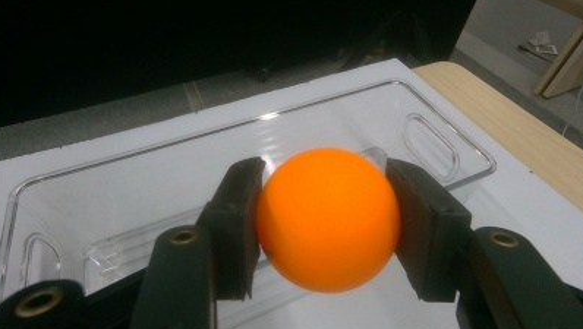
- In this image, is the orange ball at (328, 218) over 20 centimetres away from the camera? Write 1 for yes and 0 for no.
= 0
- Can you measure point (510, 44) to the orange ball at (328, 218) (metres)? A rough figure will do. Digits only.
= 2.11
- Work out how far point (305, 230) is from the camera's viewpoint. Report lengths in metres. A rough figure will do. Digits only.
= 0.07
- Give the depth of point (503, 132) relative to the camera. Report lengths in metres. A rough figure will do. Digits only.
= 0.33
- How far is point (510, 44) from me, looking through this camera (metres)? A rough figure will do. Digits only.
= 1.69
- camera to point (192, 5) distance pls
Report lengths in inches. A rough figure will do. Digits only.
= 42
